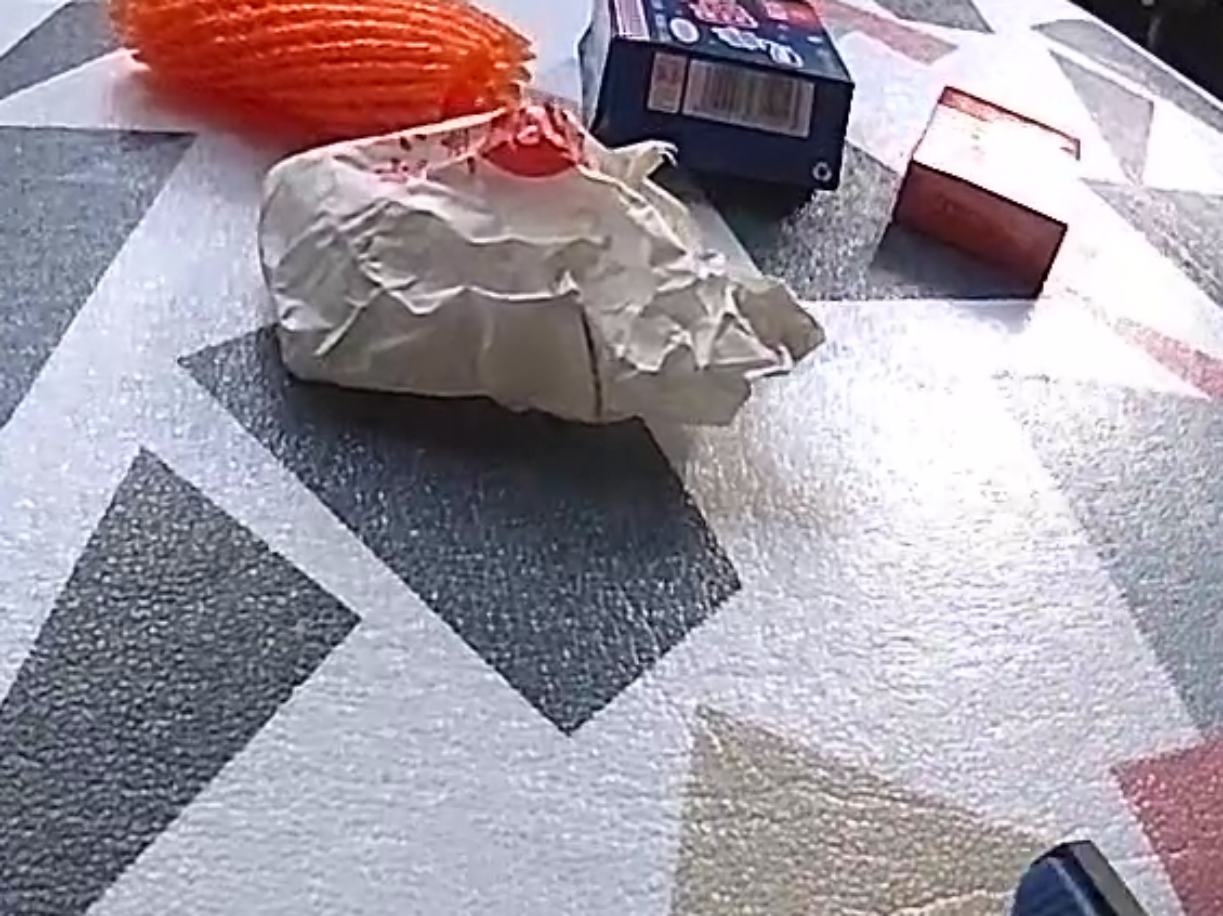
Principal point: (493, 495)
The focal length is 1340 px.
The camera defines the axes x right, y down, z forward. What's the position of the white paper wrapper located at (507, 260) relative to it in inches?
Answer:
(0.1, -2.0, 11.7)
